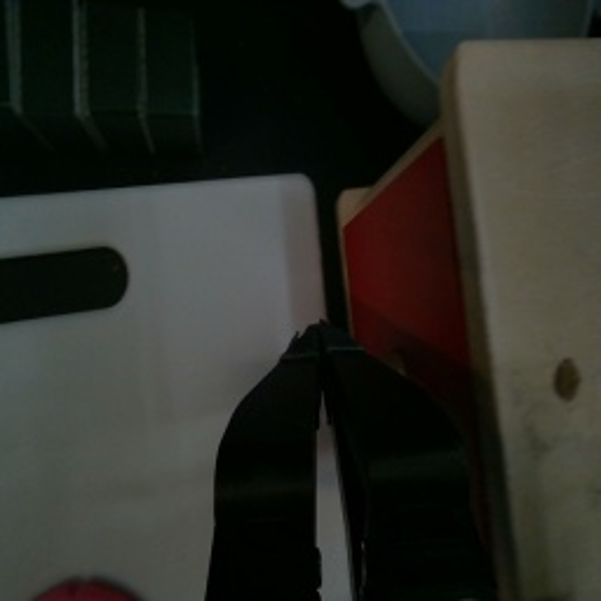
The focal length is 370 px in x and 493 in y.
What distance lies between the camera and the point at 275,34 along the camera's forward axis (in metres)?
0.192

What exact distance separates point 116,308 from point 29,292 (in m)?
0.036

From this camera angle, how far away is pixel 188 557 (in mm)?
171

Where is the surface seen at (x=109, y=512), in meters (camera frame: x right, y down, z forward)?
(-0.086, 0.072, 0.164)

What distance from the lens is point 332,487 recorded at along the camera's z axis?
18.9 cm

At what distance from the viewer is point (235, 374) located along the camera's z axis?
180 mm

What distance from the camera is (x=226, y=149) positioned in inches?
7.22

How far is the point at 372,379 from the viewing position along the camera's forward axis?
0.096m

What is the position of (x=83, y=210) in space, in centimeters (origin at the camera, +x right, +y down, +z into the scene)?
(-9.9, -3.1, 16.6)

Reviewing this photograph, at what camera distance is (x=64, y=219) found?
164 millimetres

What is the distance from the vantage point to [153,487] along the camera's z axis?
0.169 metres

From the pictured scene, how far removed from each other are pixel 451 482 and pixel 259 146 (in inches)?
6.03

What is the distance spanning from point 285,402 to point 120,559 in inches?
5.08

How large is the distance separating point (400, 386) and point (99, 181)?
0.152 metres

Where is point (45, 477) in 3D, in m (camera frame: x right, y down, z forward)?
(-0.111, 0.058, 0.159)

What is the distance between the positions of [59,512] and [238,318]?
100mm

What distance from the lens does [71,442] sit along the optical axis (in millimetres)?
161

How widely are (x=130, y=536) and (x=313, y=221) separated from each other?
142 mm
